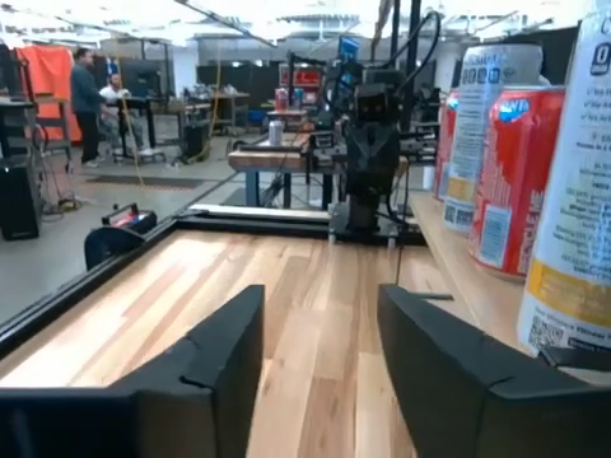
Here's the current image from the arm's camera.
the surface at (199, 218) distance from viewpoint (feet) ... 2.8
the surface at (416, 356) camera range (feet) ... 0.3
distance from camera to the surface at (98, 157) (feet) ... 17.9
closest between the surface at (217, 83) and the surface at (21, 258) ... surface at (21, 258)
closer one (the surface at (232, 367), the surface at (111, 180)) ... surface at (232, 367)
estimated 3D distance, the surface at (217, 83) to the surface at (21, 258) (feet) ... 10.1
Distance (the surface at (98, 157), the surface at (232, 367)) (feet) ... 20.2
